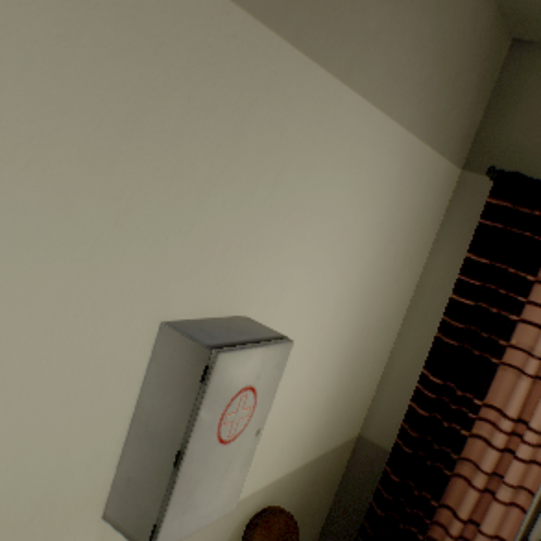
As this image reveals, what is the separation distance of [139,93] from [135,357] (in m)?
0.65

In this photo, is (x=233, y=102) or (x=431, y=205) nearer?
(x=233, y=102)

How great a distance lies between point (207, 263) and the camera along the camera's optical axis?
5.22 feet

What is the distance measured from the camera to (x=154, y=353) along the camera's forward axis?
1503 mm

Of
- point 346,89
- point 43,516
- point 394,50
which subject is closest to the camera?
point 43,516

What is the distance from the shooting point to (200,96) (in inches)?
52.7

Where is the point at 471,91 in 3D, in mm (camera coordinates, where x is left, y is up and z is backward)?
(-950, 852, -2914)

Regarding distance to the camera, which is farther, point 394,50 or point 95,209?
point 394,50

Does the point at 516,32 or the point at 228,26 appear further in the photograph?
the point at 516,32

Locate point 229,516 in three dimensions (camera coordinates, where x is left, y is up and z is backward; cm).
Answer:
(17, -99, -234)

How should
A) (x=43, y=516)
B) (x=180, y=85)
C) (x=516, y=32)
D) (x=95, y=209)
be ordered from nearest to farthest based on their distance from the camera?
(x=95, y=209)
(x=180, y=85)
(x=43, y=516)
(x=516, y=32)

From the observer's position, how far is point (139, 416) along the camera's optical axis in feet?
5.00

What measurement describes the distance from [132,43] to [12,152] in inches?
12.6

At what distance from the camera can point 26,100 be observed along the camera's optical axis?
3.23ft

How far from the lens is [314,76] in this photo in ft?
5.60

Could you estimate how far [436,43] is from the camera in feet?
7.71

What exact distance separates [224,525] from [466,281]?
5.56 ft

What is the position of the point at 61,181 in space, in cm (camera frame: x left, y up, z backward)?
(40, 17, -110)

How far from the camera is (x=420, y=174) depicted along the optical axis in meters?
2.74

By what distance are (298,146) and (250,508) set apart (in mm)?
1572

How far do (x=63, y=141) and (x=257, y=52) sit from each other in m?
0.59

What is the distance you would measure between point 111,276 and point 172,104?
0.40 m

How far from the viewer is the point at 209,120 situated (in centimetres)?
139
